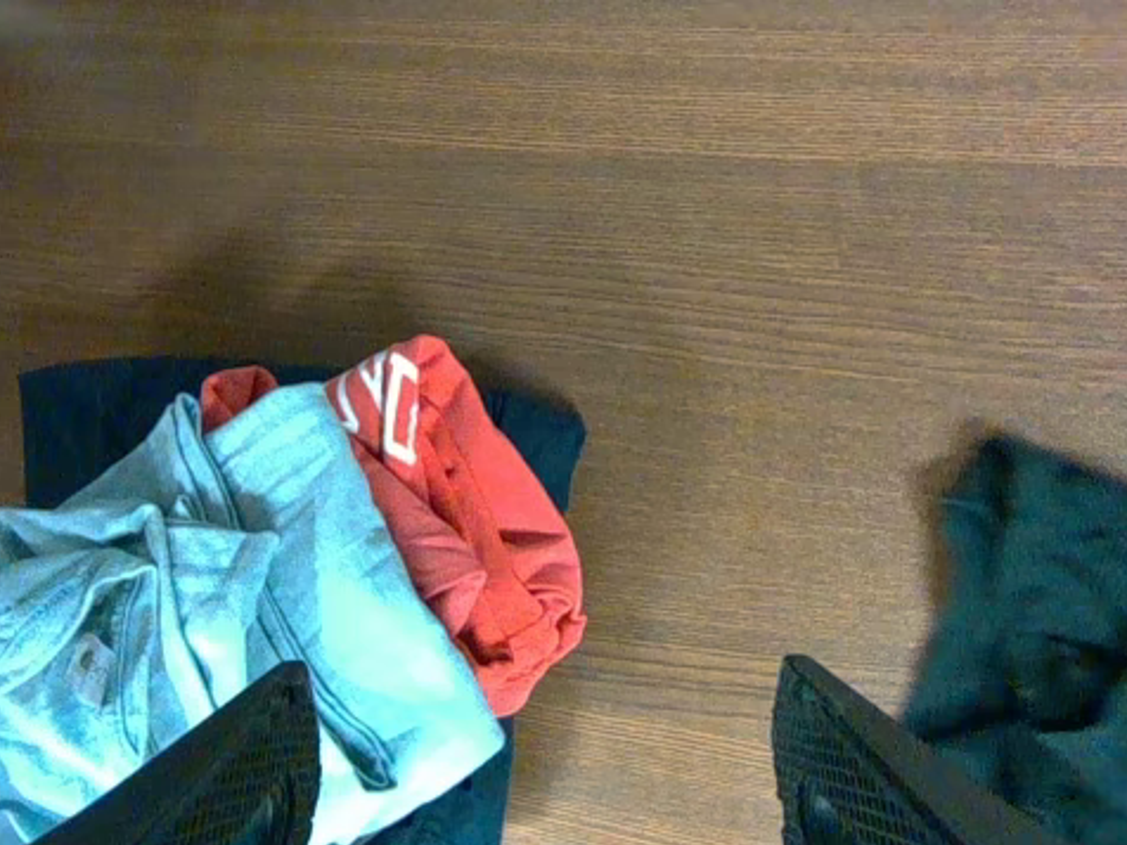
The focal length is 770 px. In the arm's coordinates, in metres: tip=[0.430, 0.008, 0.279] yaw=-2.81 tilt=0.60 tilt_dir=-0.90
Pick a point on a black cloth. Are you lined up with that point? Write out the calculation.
Black cloth: at (93, 401)
Going straight down, the gripper lands at: (675, 558)
Error right in the image ≈ -0.280 m
Error up in the image ≈ 0.073 m
Image right, in the arm's axes = (cos(yaw), sin(yaw)) = (cos(-2.81), sin(-2.81)) = (-0.946, -0.326)
Image up, in the arm's axes = (-sin(yaw), cos(yaw)) = (0.326, -0.946)
Move = error right * image right + error up * image up = -0.280 * (-0.946, -0.326) + 0.073 * (0.326, -0.946) = (0.289, 0.022) m
Target = tip + move = (0.430, 0.008) + (0.289, 0.022) = (0.719, 0.030) m
Distance to move = sqrt(0.289^2 + 0.022^2) = 0.290 m
Lined up (within 0.02 m)? 0.290 >= 0.02, so no
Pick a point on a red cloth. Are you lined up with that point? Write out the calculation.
Red cloth: at (479, 529)
Going straight down, the gripper lands at: (675, 558)
Error right in the image ≈ -0.080 m
Error up in the image ≈ 0.015 m
Image right, in the arm's axes = (cos(yaw), sin(yaw)) = (cos(-2.81), sin(-2.81)) = (-0.946, -0.326)
Image up, in the arm's axes = (-sin(yaw), cos(yaw)) = (0.326, -0.946)
Move = error right * image right + error up * image up = -0.080 * (-0.946, -0.326) + 0.015 * (0.326, -0.946) = (0.081, 0.012) m
Target = tip + move = (0.430, 0.008) + (0.081, 0.012) = (0.511, 0.020) m
Distance to move = sqrt(0.081^2 + 0.012^2) = 0.082 m
Lined up (within 0.02 m)? 0.082 >= 0.02, so no
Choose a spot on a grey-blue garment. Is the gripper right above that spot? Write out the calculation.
Grey-blue garment: at (110, 607)
Going straight down, the gripper lands at: (675, 558)
Error right in the image ≈ -0.193 m
Error up in the image ≈ -0.014 m
Image right, in the arm's axes = (cos(yaw), sin(yaw)) = (cos(-2.81), sin(-2.81)) = (-0.946, -0.326)
Image up, in the arm's axes = (-sin(yaw), cos(yaw)) = (0.326, -0.946)
Move = error right * image right + error up * image up = -0.193 * (-0.946, -0.326) + (-0.014) * (0.326, -0.946) = (0.178, 0.076) m
Target = tip + move = (0.430, 0.008) + (0.178, 0.076) = (0.608, 0.084) m
Distance to move = sqrt(0.178^2 + 0.076^2) = 0.194 m
Lined up (within 0.02 m)? 0.194 >= 0.02, so no
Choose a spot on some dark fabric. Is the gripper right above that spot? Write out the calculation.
Dark fabric: at (1109, 694)
Going straight down, the gripper lands at: (675, 558)
Error right in the image ≈ 0.185 m
Error up in the image ≈ -0.053 m
Image right, in the arm's axes = (cos(yaw), sin(yaw)) = (cos(-2.81), sin(-2.81)) = (-0.946, -0.326)
Image up, in the arm's axes = (-sin(yaw), cos(yaw)) = (0.326, -0.946)
Move = error right * image right + error up * image up = 0.185 * (-0.946, -0.326) + (-0.053) * (0.326, -0.946) = (-0.192, -0.010) m
Target = tip + move = (0.430, 0.008) + (-0.192, -0.010) = (0.238, -0.002) m
Distance to move = sqrt((-0.192)^2 + (-0.010)^2) = 0.192 m
Lined up (within 0.02 m)? 0.192 >= 0.02, so no
